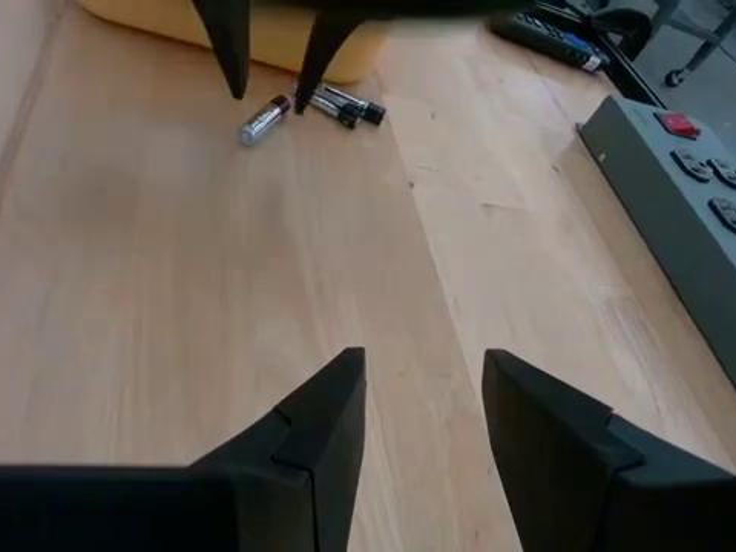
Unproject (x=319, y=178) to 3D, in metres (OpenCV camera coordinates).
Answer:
(-0.026, -0.052, 0.266)

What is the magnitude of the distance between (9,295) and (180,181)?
0.085 m

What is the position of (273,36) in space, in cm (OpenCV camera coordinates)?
(-5.5, -14.0, 29.0)

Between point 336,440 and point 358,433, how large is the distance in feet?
0.063

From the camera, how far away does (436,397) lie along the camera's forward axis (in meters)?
0.207

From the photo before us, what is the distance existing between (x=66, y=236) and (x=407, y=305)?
144 millimetres

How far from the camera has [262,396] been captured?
18.2 centimetres

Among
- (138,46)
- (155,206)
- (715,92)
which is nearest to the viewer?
(155,206)

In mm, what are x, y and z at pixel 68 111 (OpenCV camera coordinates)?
(-140, -77, 233)

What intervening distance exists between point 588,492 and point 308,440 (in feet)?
0.119

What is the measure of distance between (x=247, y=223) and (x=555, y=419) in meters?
0.185

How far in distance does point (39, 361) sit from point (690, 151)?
1.376 ft

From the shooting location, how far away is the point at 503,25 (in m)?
0.470

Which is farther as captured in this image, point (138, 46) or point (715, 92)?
point (715, 92)

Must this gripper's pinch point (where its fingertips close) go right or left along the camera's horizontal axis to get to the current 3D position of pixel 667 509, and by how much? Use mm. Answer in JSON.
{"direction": "right", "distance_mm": 16}

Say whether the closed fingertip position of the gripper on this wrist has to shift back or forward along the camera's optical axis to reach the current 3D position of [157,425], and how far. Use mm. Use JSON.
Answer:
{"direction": "forward", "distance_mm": 55}

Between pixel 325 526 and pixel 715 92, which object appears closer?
pixel 325 526

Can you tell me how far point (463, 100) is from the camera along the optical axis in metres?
0.377

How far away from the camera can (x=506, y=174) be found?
1.096ft

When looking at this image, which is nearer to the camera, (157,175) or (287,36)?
(157,175)

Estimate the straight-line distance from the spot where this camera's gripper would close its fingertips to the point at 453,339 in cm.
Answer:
12.4

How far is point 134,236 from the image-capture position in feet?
0.671

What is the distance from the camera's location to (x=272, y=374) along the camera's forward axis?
0.189 meters

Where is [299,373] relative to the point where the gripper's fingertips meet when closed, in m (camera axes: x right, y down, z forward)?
(-0.040, 0.019, 0.084)

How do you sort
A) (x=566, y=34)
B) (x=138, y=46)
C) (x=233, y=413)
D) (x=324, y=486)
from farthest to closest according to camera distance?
(x=566, y=34), (x=138, y=46), (x=233, y=413), (x=324, y=486)

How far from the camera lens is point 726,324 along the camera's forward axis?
0.286 meters

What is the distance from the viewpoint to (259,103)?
0.942ft
